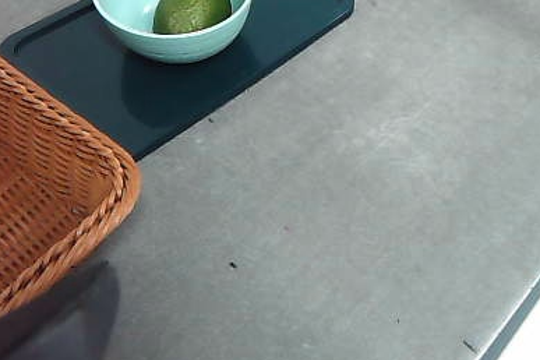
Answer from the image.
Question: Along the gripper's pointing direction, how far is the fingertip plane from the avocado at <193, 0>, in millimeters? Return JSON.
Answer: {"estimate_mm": 405}

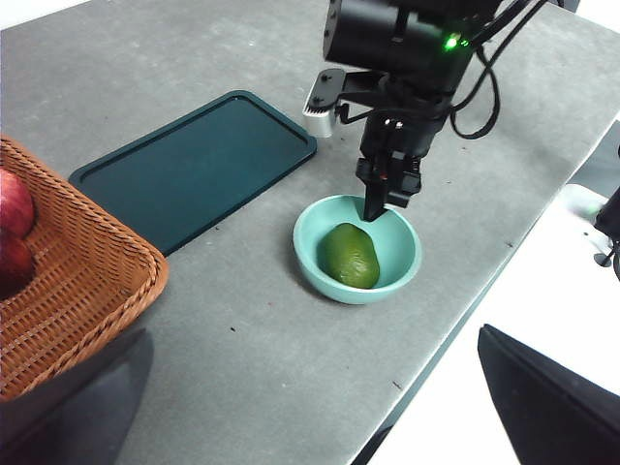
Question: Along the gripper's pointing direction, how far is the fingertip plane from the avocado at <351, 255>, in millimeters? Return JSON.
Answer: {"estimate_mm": 283}

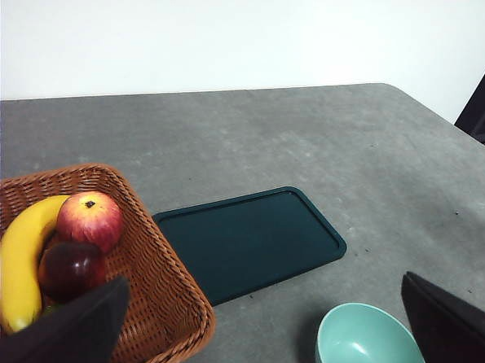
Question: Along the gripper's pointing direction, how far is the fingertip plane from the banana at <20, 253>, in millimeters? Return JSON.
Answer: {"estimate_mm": 232}

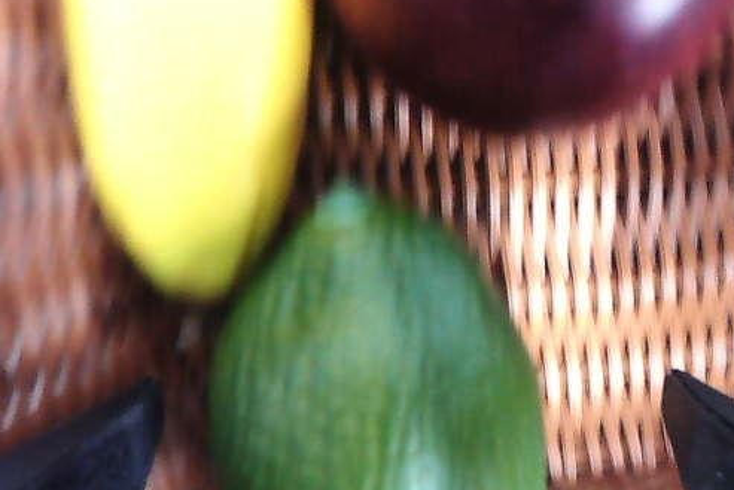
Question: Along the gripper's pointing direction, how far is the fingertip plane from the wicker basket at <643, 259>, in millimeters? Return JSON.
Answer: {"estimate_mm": 45}

